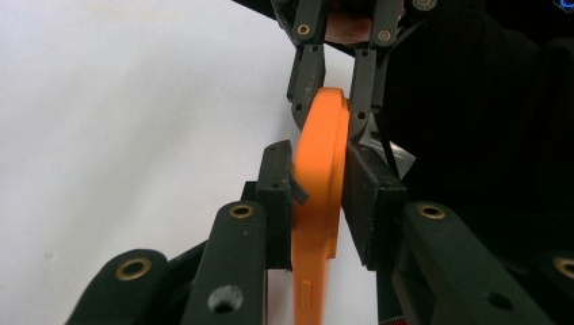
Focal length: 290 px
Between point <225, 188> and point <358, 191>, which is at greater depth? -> point <225, 188>
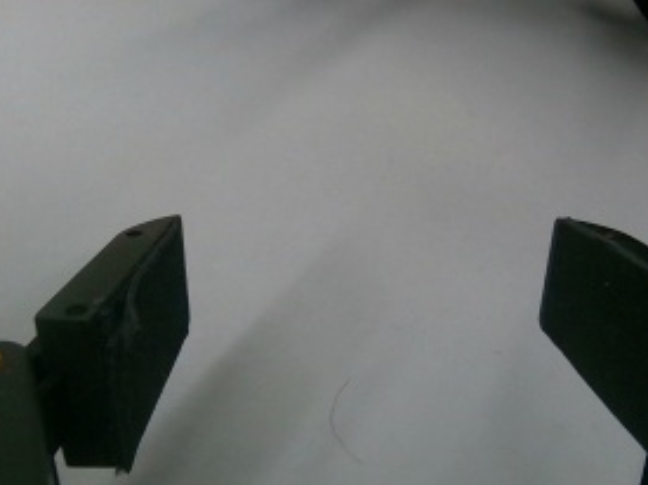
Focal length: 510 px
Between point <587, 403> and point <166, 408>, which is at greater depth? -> point <587, 403>
